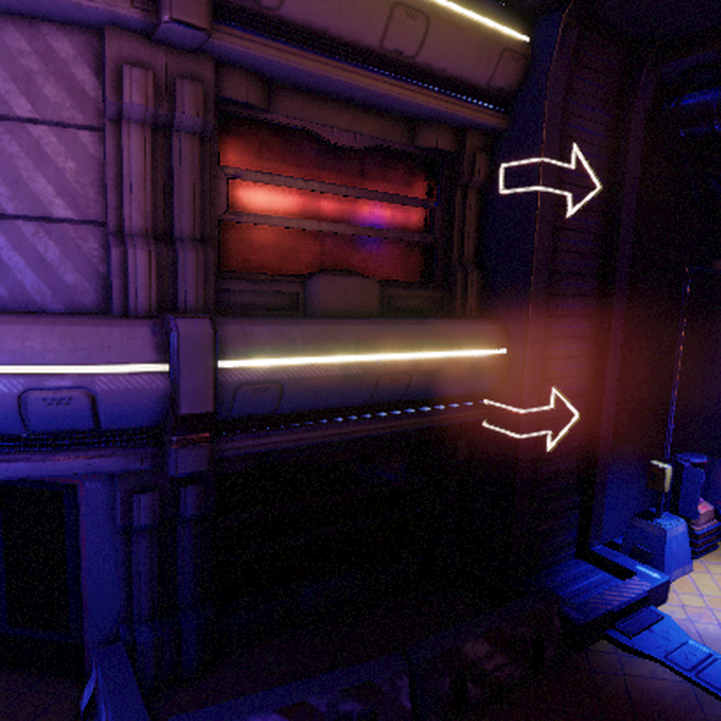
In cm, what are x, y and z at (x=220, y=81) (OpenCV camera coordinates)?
(-159, -331, 702)

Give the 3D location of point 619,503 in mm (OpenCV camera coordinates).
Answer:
(5480, 3006, 11128)

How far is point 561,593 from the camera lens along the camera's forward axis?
29.7 ft

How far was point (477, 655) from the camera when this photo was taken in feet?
23.0

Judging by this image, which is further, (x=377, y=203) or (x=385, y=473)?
(x=385, y=473)

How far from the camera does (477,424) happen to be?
954 cm

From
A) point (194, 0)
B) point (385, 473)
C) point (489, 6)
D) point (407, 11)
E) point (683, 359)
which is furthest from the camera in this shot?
point (683, 359)

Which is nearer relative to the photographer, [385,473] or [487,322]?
[487,322]

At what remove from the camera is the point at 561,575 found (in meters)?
9.60

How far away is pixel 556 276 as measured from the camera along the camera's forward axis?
889cm

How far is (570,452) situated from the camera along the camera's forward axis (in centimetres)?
972

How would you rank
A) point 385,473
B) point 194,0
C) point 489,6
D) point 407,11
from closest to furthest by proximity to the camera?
point 194,0
point 407,11
point 489,6
point 385,473

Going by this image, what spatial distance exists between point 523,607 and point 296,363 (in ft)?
15.0

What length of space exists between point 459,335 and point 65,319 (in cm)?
496

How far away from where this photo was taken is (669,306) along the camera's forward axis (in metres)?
11.0

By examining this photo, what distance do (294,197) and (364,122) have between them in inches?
60.6

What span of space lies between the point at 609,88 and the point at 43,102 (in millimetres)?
7980

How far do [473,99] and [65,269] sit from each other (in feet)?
19.5

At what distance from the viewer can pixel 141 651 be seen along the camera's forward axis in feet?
24.0

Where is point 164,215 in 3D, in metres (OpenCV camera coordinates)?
(-2.20, -1.68, 6.94)

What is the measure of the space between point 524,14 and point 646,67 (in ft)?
7.70

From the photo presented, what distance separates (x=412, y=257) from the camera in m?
9.13

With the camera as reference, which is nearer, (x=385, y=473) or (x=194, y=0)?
(x=194, y=0)
